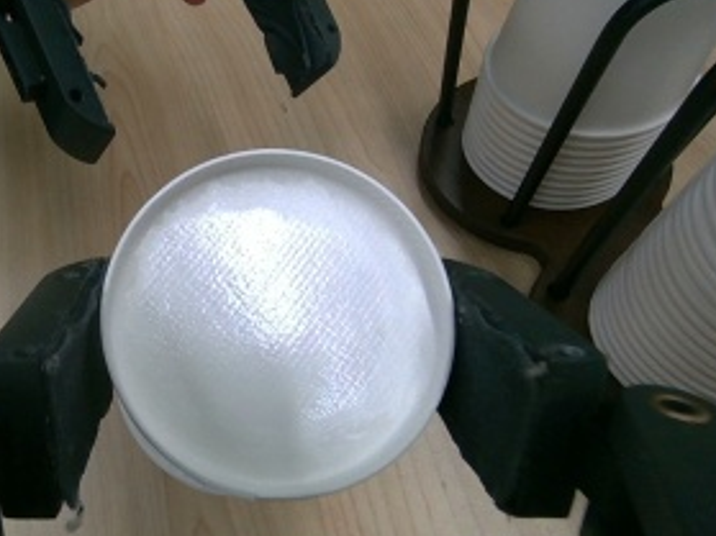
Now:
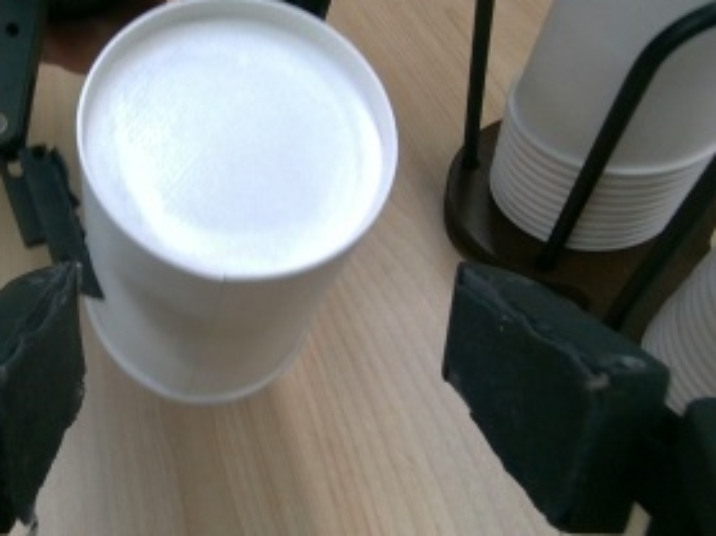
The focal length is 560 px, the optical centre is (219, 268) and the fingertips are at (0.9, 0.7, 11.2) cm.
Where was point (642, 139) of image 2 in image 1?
[607, 103]
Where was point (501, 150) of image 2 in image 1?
[475, 108]
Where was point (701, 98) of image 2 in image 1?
[665, 64]
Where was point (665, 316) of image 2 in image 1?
[615, 274]
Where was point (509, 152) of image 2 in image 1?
[482, 111]
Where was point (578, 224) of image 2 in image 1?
[542, 183]
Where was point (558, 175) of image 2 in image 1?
[526, 135]
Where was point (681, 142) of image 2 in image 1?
[643, 106]
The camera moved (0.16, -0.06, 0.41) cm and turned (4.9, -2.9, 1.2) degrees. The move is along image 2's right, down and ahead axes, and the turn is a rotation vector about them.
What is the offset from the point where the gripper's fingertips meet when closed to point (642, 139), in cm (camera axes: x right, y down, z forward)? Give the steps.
In image 1: (607, 103)
Lens distortion: small
Without the rotation = (607, 103) rotated by (-4.9, 2.9, -1.2) degrees = (638, 140)
Parallax in x = 638 − 642 = -4 px, too small to triangulate
Estimated depth ≈ 18.7 cm
Right of the camera ≈ 14.3 cm
Down from the camera ≈ -4.4 cm
From the fingertips = (right, down, depth) − fingertips = (14.3, -4.4, 18.7) − (0.9, 0.7, 11.2) = (13.4, -5.1, 7.5) cm
Between the fingers? no
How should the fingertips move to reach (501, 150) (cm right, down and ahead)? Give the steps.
In image 1: (475, 108)
Lens distortion: small
Without the rotation = (475, 108) rotated by (-4.9, 2.9, -1.2) degrees = (501, 150)
Parallax in x = 501 − 501 = 0 px, too small to triangulate
Estimated depth ≈ 24.0 cm
Right of the camera = (x − centre x) × depth ÷ focal length = (501 − 219) × 24.0 ÷ 560 = 12.1 cm
Down from the camera = (y − centre y) × depth ÷ focal length = (150 − 268) × 24.0 ÷ 560 = -5.1 cm
From the fingertips = (right, down, depth) − fingertips = (12.1, -5.1, 24.0) − (0.9, 0.7, 11.2) = (11.2, -5.8, 12.8) cm
Between the fingers? no
